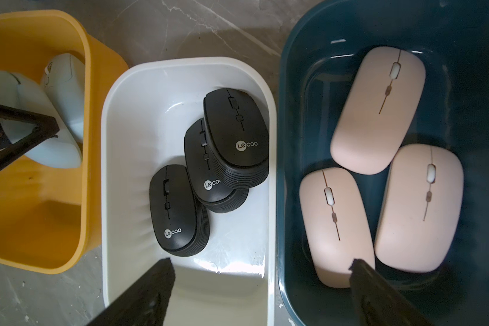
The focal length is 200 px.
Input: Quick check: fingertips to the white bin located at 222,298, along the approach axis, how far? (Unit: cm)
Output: 7.7 centimetres.
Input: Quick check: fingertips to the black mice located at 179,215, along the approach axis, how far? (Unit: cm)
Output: 9.8 centimetres.
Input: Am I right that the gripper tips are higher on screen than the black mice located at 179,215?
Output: No.
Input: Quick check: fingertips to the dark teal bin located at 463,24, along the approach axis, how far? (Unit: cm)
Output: 11.3 centimetres.
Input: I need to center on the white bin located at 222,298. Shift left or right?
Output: Left.
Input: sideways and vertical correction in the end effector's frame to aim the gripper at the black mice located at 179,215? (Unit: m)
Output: 0.080 metres left, then 0.058 metres down.
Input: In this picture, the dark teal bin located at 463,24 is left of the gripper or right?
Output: Right.
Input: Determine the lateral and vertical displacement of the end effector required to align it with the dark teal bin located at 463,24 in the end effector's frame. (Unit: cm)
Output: 15.6 centimetres right, then 10.4 centimetres up.
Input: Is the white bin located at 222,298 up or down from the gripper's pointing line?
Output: Down.
